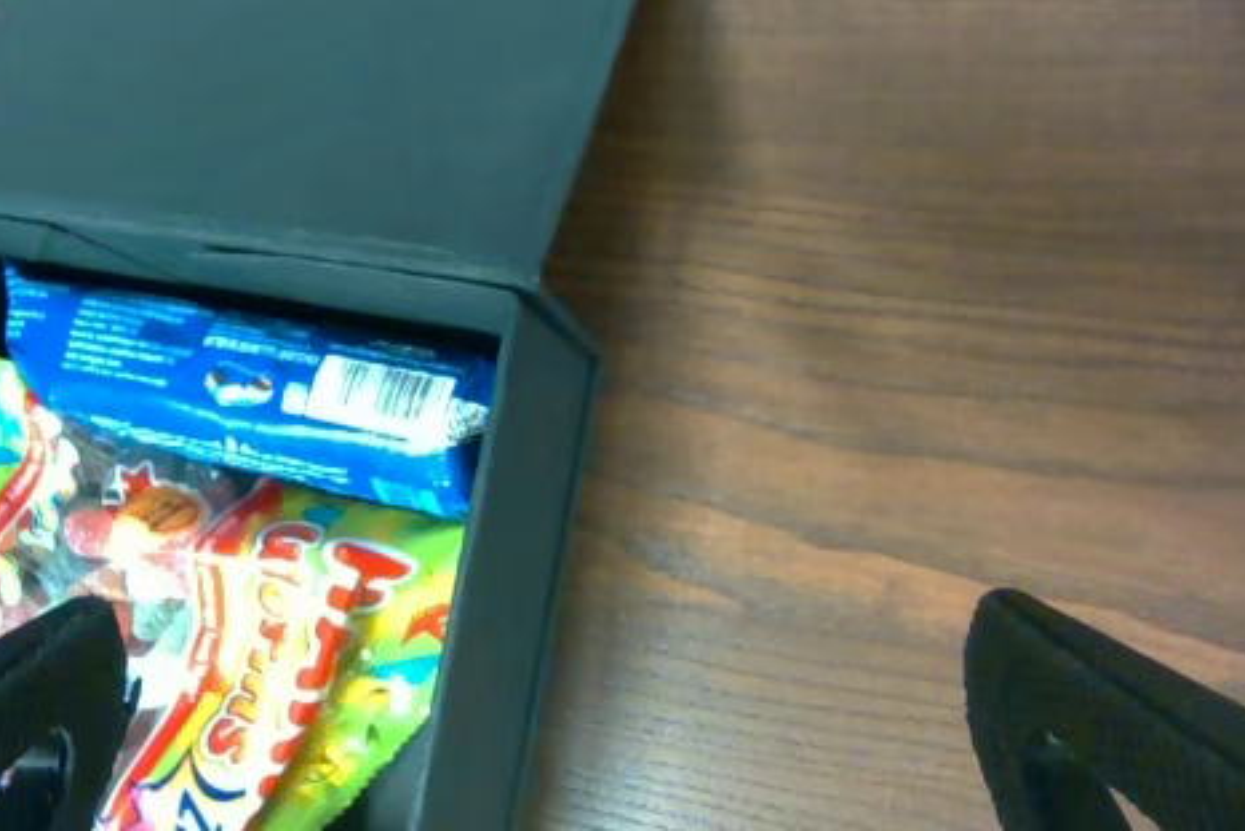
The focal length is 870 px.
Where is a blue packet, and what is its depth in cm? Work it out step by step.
Pixel: (316, 404)
Edge pixels: (222, 463), (252, 316)
Span in pixels = sqrt((252 - 222)^2 + (463 - 316)^2) = 150 px
True span: about 3.9 cm
Depth = focal length * true span / span in pixels = 870 * 3.9 / 150 = 22.6 cm
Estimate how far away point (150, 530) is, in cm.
23.5
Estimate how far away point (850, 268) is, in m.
0.24
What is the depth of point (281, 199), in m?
0.19
